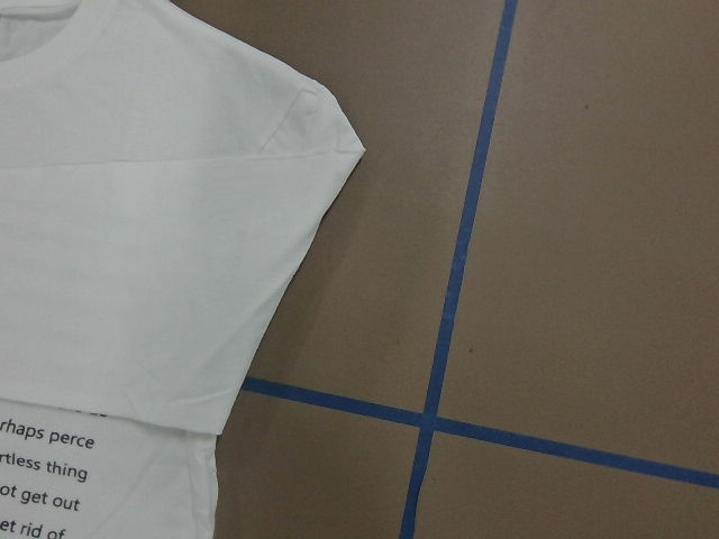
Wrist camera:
### The spot at (x=598, y=352) is less than 200 mm from camera, true?
No.

### The spot at (x=126, y=370) is less than 200 mm from camera, true?
No.

### The spot at (x=407, y=131) is less than 320 mm from camera, true?
No.

### The spot at (x=670, y=423) is less than 300 mm from camera, true?
No.

